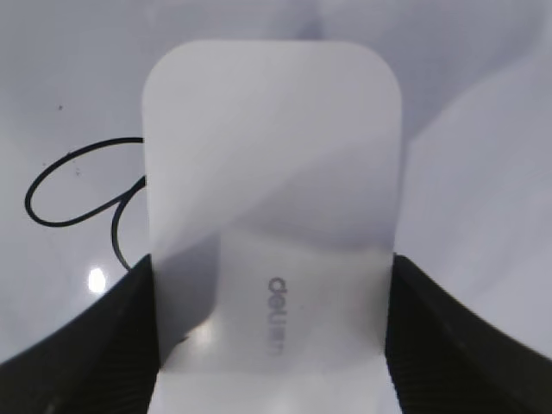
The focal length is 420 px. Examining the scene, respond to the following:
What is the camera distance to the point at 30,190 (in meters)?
0.170

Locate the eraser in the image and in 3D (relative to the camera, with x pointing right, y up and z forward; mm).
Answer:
[271, 198], at (-2, -2, 100)

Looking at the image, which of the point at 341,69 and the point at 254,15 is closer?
the point at 341,69

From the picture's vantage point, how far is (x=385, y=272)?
4.19 inches

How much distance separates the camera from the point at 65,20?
15.1 cm

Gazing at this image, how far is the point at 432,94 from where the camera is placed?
0.177m

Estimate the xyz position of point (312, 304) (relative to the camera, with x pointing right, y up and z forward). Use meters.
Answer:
(0.009, -0.029, 0.106)

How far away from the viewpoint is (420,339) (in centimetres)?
9.1

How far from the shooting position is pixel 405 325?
98mm

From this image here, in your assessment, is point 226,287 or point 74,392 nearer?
point 74,392

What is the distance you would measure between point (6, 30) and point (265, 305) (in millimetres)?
133

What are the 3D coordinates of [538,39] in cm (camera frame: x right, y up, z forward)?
(10.6, 6.2, 17.3)

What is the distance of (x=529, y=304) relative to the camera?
0.223 meters

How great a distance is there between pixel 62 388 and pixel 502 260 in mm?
206

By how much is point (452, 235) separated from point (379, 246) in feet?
0.379

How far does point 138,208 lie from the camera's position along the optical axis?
0.573 feet

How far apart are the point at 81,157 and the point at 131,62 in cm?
4.2
